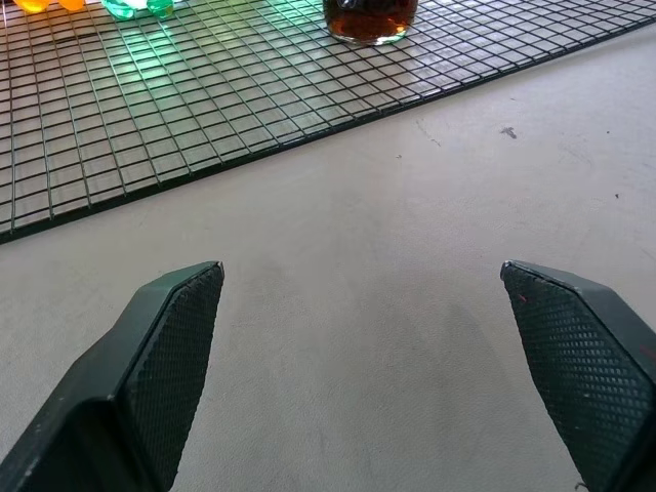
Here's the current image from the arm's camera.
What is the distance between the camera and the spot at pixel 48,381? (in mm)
about 104 mm
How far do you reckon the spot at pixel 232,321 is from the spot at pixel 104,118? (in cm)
about 12.8 cm
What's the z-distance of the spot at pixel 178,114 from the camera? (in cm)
about 18.3 cm
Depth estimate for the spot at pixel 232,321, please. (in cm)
about 11.6 cm
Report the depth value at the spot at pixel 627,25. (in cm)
about 24.8 cm
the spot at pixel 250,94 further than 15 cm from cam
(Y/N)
Y
